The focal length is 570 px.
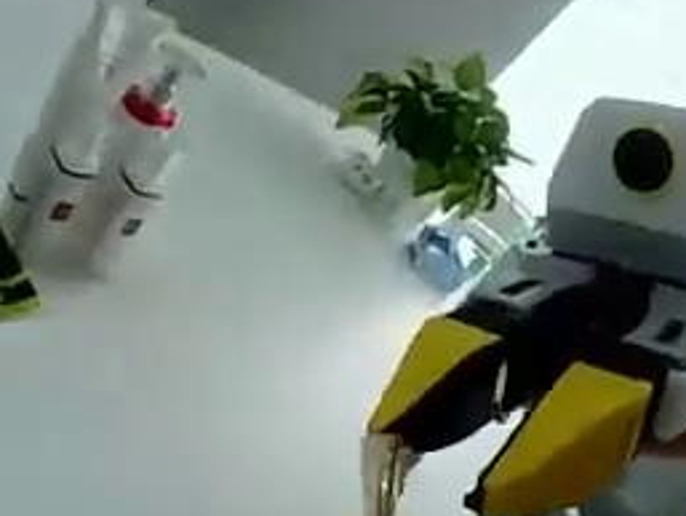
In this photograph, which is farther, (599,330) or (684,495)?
(684,495)

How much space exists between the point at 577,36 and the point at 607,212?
2567mm

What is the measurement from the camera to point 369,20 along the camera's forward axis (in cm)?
272.0

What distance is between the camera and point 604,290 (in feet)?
0.597

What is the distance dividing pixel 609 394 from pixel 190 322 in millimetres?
360

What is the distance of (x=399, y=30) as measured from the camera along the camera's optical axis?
2.656m

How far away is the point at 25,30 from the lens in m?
0.623

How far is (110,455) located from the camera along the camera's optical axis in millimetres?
284

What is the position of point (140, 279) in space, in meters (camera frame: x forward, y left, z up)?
(0.429, 0.161, -0.015)

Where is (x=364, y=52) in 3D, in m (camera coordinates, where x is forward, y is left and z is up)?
(2.733, -0.102, 1.043)

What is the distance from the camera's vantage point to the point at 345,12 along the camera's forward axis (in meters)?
2.774

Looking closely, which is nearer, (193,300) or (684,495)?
(193,300)

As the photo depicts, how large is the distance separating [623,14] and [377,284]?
2.220 meters

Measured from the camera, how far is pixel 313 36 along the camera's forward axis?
9.338ft

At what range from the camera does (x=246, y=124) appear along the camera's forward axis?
97.8 centimetres

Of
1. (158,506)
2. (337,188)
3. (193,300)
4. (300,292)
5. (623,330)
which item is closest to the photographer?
(623,330)

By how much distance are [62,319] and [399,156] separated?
2.807 ft

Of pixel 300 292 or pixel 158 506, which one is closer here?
pixel 158 506

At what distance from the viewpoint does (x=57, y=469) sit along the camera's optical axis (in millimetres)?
251

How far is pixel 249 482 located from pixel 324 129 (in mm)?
1167

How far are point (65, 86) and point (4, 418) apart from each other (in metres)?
0.199

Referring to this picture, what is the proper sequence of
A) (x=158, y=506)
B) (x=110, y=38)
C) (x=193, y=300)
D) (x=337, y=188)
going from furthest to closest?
(x=337, y=188) > (x=193, y=300) > (x=110, y=38) > (x=158, y=506)

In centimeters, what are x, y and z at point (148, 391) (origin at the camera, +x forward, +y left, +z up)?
(34.4, 12.7, -8.5)
